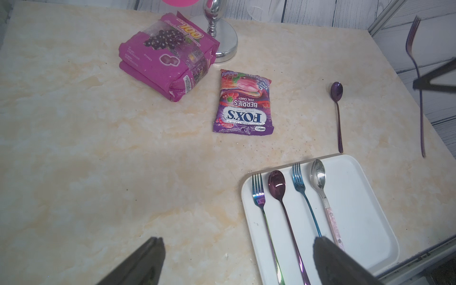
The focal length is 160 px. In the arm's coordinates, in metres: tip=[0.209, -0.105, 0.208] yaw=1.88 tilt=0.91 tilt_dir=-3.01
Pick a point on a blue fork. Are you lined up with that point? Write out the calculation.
Blue fork: at (298, 183)
Going straight down, the gripper lands at: (206, 228)
Offset right in the image ≈ 0.184 m
Offset up in the image ≈ 0.078 m
Image right, in the arm's axes = (cos(yaw), sin(yaw)) = (cos(1.88), sin(1.88)) = (-0.304, 0.953)
Image up, in the arm's axes = (-sin(yaw), cos(yaw)) = (-0.953, -0.304)
Move = offset right × image right + offset up × image up = 0.184 × (-0.304, 0.953) + 0.078 × (-0.953, -0.304) = (-0.130, 0.152) m
Goal = tip + move = (0.209, -0.105) + (-0.130, 0.152) = (0.079, 0.047) m
Length of the move = √((-0.130)² + 0.152²) = 0.200 m
Lined up (within 0.02 m)? 0.200 ≥ 0.02, so no
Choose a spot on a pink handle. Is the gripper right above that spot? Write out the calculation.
Pink handle: at (334, 230)
Going straight down, the gripper lands at: (206, 228)
Offset right in the image ≈ 0.248 m
Offset up in the image ≈ -0.005 m
Image right, in the arm's axes = (cos(yaw), sin(yaw)) = (cos(1.88), sin(1.88)) = (-0.304, 0.953)
Image up, in the arm's axes = (-sin(yaw), cos(yaw)) = (-0.953, -0.304)
Move = offset right × image right + offset up × image up = 0.248 × (-0.304, 0.953) + (-0.005) × (-0.953, -0.304) = (-0.071, 0.238) m
Goal = tip + move = (0.209, -0.105) + (-0.071, 0.238) = (0.138, 0.133) m
Length of the move = √((-0.071)² + 0.238²) = 0.248 m
Lined up (within 0.02 m)? 0.248 ≥ 0.02, so no
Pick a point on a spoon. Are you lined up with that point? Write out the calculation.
Spoon: at (276, 180)
Going straight down, the gripper lands at: (206, 228)
Offset right in the image ≈ 0.126 m
Offset up in the image ≈ 0.076 m
Image right, in the arm's axes = (cos(yaw), sin(yaw)) = (cos(1.88), sin(1.88)) = (-0.304, 0.953)
Image up, in the arm's axes = (-sin(yaw), cos(yaw)) = (-0.953, -0.304)
Move = offset right × image right + offset up × image up = 0.126 × (-0.304, 0.953) + 0.076 × (-0.953, -0.304) = (-0.111, 0.097) m
Goal = tip + move = (0.209, -0.105) + (-0.111, 0.097) = (0.098, -0.008) m
Length of the move = √((-0.111)² + 0.097²) = 0.147 m
Lined up (within 0.02 m)? 0.147 ≥ 0.02, so no
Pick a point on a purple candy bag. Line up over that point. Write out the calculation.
Purple candy bag: at (167, 55)
Going straight down, the gripper lands at: (206, 228)
Offset right in the image ≈ -0.095 m
Offset up in the image ≈ 0.278 m
Image right, in the arm's axes = (cos(yaw), sin(yaw)) = (cos(1.88), sin(1.88)) = (-0.304, 0.953)
Image up, in the arm's axes = (-sin(yaw), cos(yaw)) = (-0.953, -0.304)
Move = offset right × image right + offset up × image up = -0.095 × (-0.304, 0.953) + 0.278 × (-0.953, -0.304) = (-0.236, -0.175) m
Goal = tip + move = (0.209, -0.105) + (-0.236, -0.175) = (-0.027, -0.280) m
Length of the move = √((-0.236)² + (-0.175)²) = 0.294 m
Lined up before the move (within 0.02 m)? 0.294 ≥ 0.02, so no
